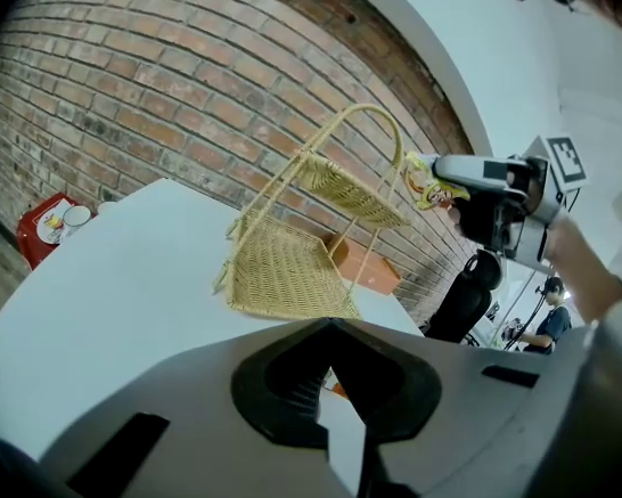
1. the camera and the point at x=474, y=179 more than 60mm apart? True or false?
True
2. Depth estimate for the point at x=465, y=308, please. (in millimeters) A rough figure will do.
About 639mm
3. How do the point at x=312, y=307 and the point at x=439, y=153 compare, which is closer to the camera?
The point at x=312, y=307
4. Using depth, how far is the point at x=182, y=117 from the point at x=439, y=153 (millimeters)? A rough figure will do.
About 820mm
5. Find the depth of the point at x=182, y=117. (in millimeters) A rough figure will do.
About 296mm
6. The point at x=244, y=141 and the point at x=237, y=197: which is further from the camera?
The point at x=237, y=197
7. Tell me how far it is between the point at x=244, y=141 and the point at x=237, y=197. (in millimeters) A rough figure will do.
About 148mm
